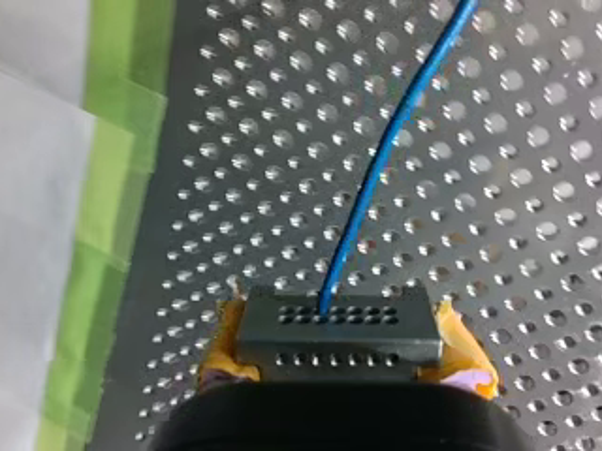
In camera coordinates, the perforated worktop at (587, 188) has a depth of 25.8 centimeters.
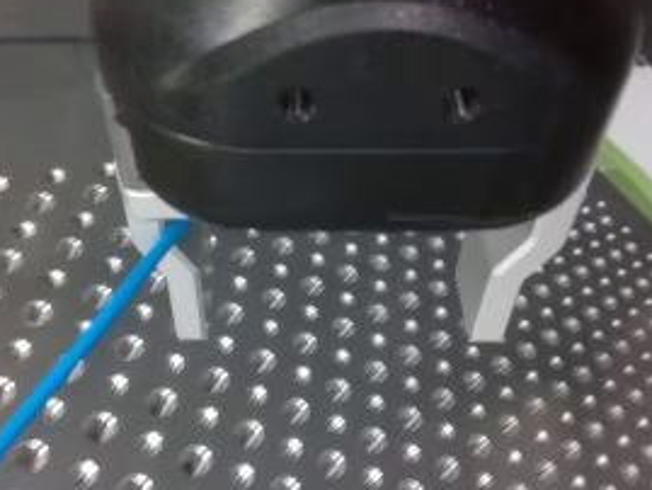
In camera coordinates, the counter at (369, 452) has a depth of 23.5 centimeters.
